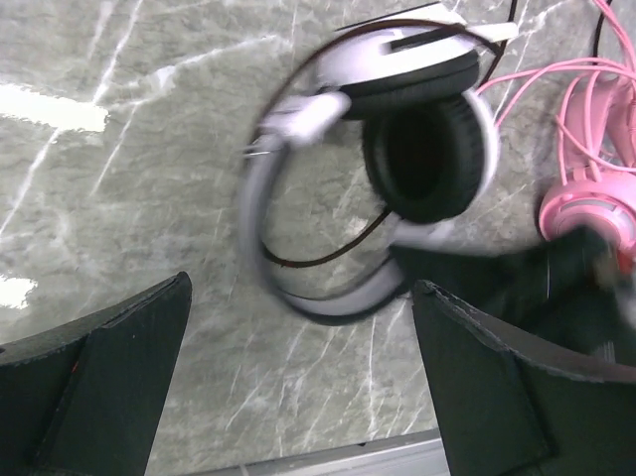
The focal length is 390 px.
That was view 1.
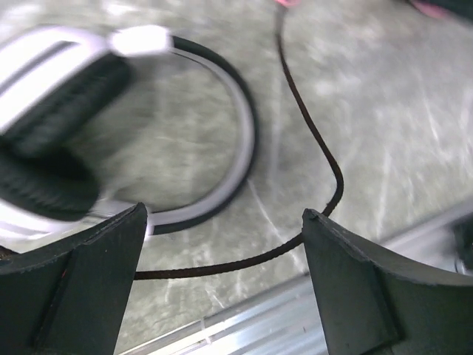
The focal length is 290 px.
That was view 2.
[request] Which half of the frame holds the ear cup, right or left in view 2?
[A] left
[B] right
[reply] A
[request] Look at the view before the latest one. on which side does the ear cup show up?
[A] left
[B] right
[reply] B
